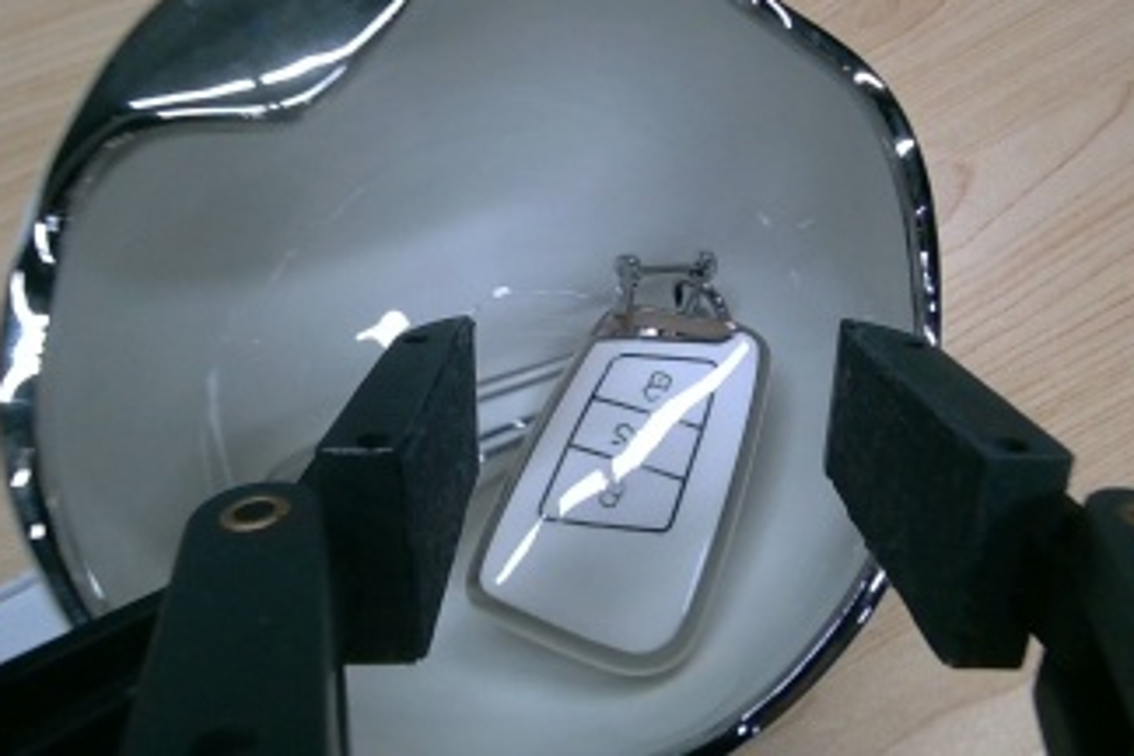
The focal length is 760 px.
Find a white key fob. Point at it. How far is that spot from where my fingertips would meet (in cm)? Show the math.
Where the fingertips would meet: at (646, 387), depth ≈ 11.4 cm
White key fob: at (610, 530), depth ≈ 13.0 cm
Ahead = object depth − fingertip depth = 13.0 − 11.4 = 1.6 cm
Right of the fingertips ≈ -0.5 cm
Down from the fingertips ≈ 2.6 cm
Total distance = √(ahead² + right² + down²) = √(1.6² + (-0.5)² + 2.6²) = 3.1 cm
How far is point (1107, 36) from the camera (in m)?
0.24
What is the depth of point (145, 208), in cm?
8.5
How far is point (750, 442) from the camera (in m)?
0.14
